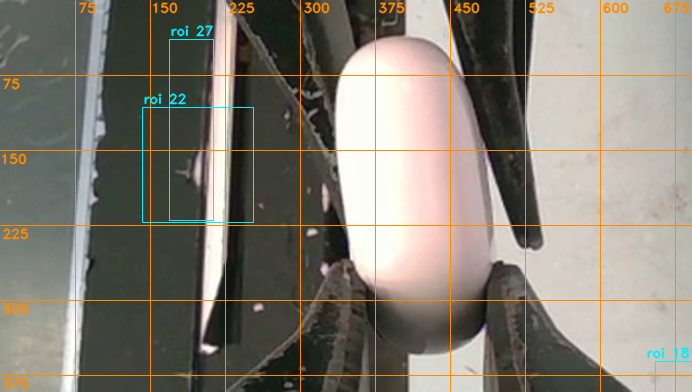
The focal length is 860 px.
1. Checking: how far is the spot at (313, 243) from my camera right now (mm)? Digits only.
364
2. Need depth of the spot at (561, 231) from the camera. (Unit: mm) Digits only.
325
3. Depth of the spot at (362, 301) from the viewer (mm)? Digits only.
129
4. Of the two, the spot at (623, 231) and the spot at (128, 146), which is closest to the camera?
spot at (623, 231)
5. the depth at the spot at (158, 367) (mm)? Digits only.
378
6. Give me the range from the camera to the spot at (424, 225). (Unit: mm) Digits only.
129
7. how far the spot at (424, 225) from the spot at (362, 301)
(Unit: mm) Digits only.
15
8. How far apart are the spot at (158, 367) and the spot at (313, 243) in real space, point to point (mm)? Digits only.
86
